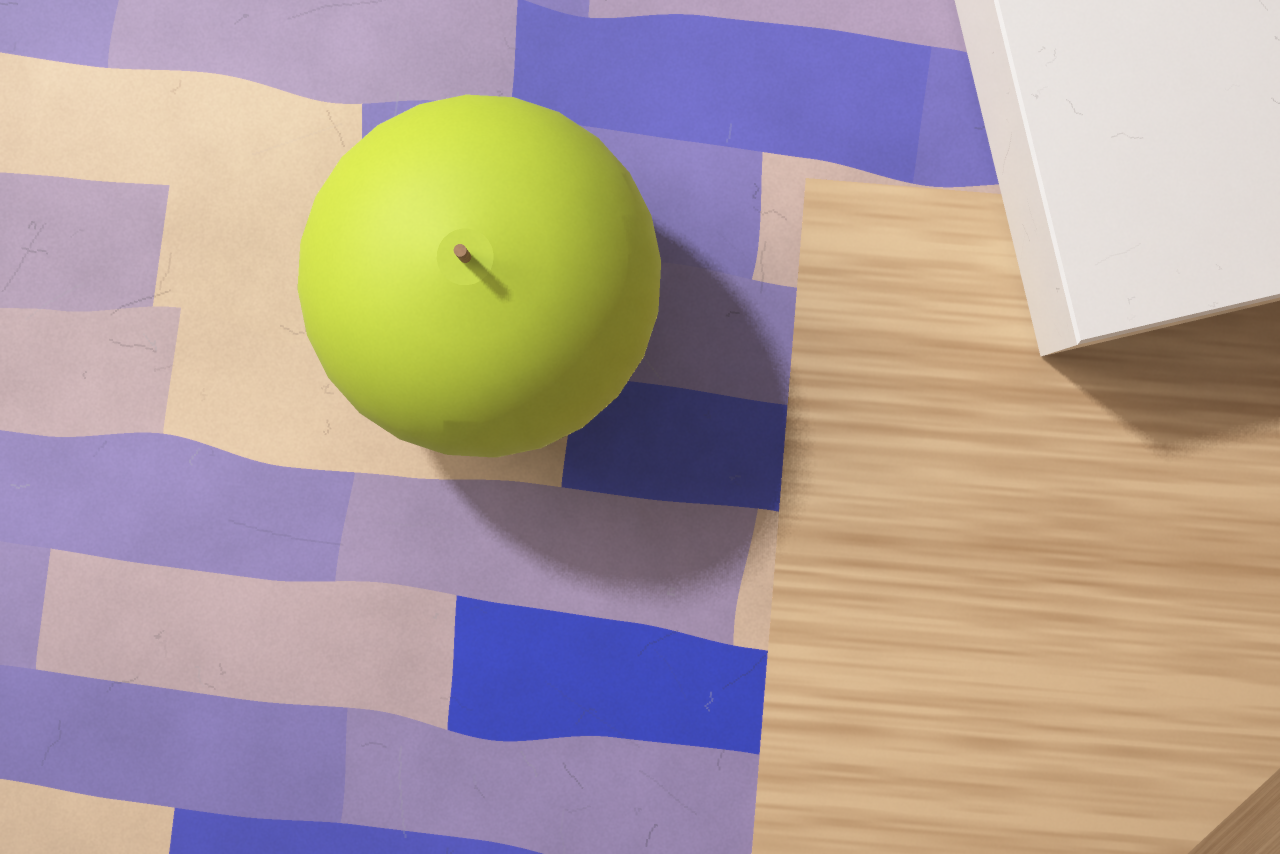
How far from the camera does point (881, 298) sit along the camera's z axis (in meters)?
0.435

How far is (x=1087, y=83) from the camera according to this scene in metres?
0.399

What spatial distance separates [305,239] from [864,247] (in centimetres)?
13.6

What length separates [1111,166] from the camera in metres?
0.398

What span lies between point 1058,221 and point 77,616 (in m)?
0.248

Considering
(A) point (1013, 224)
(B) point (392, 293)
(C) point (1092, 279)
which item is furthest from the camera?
(A) point (1013, 224)

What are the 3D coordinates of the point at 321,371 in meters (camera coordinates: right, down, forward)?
(-0.077, -0.013, 0.435)

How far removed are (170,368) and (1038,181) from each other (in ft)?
0.686

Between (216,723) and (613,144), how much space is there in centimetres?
16.9

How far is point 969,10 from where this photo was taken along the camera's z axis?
424 mm

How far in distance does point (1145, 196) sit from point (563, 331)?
135 mm

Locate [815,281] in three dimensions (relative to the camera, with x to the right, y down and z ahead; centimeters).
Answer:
(4.2, -3.5, 43.6)

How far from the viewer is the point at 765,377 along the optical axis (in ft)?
1.428

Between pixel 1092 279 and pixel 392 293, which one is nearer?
pixel 392 293

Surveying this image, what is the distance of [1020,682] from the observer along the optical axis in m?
0.433

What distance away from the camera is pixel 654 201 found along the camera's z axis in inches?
17.19

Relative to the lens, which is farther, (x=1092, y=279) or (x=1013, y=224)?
(x=1013, y=224)

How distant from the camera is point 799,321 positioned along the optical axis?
0.435m

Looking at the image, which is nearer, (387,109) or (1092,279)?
(1092,279)

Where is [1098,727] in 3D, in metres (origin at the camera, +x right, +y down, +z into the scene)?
(0.110, 0.072, 0.432)

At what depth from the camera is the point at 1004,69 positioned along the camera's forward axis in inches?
15.94

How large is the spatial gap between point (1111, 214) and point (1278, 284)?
0.131 feet

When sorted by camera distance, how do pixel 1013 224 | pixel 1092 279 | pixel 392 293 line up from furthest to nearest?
pixel 1013 224 → pixel 1092 279 → pixel 392 293
